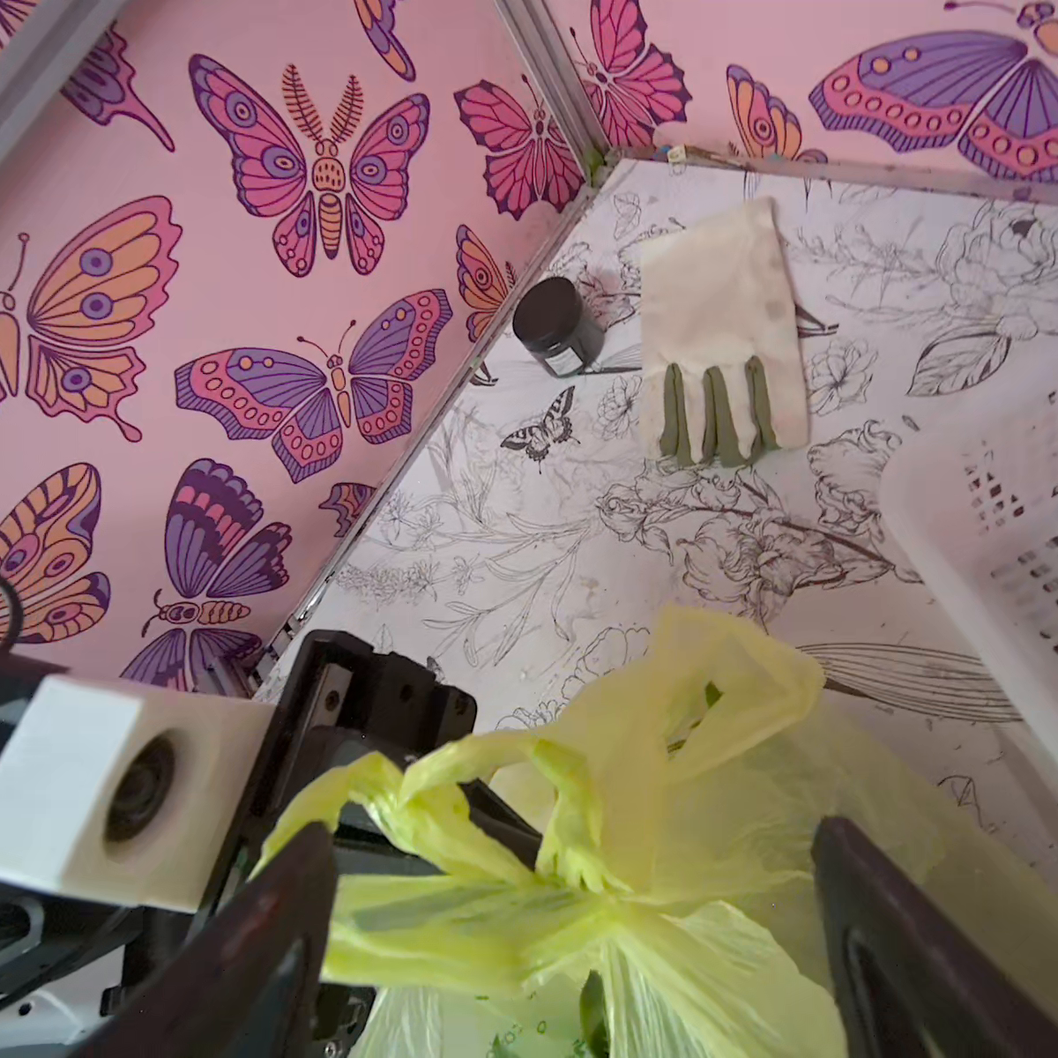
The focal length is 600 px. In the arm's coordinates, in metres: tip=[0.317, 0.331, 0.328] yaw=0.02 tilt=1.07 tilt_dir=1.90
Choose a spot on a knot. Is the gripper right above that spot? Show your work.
Knot: at (599, 884)
Where the gripper would land: (843, 883)
Gap right in the picture ≈ -0.019 m
Gap up in the picture ≈ -0.003 m
Picture right, in the arm's axes = (cos(yaw), sin(yaw)) = (cos(0.02), sin(0.02)) = (1.000, 0.020)
Picture up, in the arm's axes = (-sin(yaw), cos(yaw)) = (-0.020, 1.000)
Move = gap right * picture right + gap up * picture up = -0.019 * (1.000, 0.020) + (-0.003) * (-0.020, 1.000) = (-0.019, -0.003) m
Target = tip + move = (0.317, 0.331) + (-0.019, -0.003) = (0.298, 0.328) m
Distance to move = sqrt((-0.019)^2 + (-0.003)^2) = 0.019 m
Lined up (within 0.02 m)? 0.019 < 0.02, so yes
